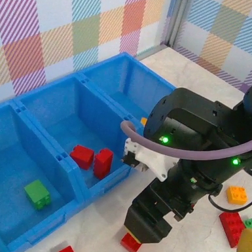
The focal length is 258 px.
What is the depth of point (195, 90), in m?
0.749
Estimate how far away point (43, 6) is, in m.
0.522
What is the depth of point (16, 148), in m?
0.556
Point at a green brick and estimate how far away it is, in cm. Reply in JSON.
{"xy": [38, 193], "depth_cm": 46.5}
